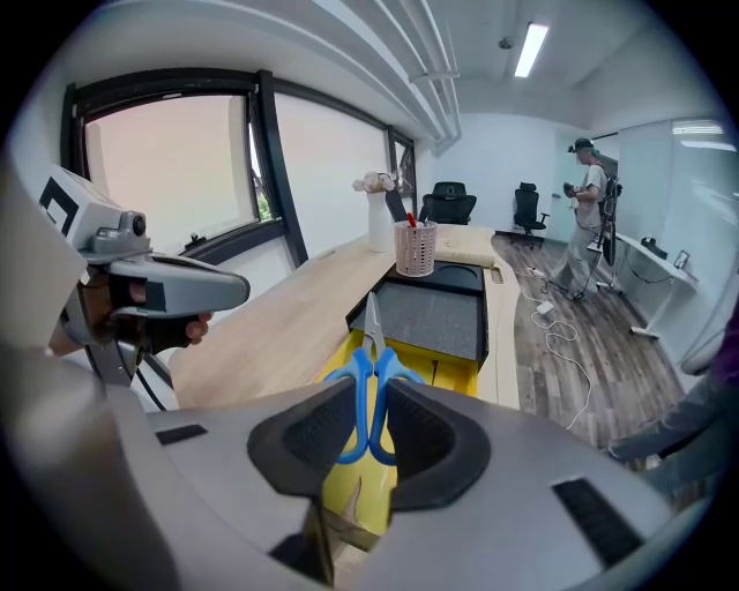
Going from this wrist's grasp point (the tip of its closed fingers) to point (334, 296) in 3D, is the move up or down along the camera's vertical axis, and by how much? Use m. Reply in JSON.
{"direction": "up", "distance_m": 0.047}

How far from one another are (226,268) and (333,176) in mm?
1032

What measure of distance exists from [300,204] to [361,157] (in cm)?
93.9

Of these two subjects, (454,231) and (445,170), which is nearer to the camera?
(454,231)

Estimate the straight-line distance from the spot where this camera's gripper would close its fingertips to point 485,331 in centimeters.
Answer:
19.0

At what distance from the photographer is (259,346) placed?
332 millimetres

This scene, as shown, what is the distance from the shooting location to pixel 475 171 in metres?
2.74

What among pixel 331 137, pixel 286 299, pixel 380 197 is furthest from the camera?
pixel 331 137

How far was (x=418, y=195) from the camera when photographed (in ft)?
9.42

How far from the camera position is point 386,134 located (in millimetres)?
1698

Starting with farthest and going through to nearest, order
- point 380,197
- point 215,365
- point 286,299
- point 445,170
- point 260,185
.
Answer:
point 445,170 > point 260,185 > point 380,197 > point 286,299 > point 215,365

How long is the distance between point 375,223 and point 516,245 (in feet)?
10.90

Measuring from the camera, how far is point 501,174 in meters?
2.51

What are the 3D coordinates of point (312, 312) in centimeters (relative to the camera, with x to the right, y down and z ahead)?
(-14.7, 4.5, 42.0)

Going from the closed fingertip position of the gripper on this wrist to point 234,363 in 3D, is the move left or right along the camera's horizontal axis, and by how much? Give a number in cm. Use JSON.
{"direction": "left", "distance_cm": 27.8}

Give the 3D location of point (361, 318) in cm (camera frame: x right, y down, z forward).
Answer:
(-1.6, 4.0, 28.5)

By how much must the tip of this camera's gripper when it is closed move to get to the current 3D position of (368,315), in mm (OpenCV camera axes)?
(5, -34, 46)

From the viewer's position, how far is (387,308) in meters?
0.30

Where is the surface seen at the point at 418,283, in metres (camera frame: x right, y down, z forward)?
(0.093, -0.021, 0.339)

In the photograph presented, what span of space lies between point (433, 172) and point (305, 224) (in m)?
2.96

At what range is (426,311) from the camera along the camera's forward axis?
0.924 feet

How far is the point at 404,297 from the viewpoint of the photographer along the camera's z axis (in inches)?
12.60

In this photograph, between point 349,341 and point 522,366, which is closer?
point 349,341

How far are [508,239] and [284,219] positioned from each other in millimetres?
3823

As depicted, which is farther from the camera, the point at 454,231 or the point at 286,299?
the point at 454,231

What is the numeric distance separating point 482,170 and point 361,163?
2.80 m

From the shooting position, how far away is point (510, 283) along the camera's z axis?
0.43 meters
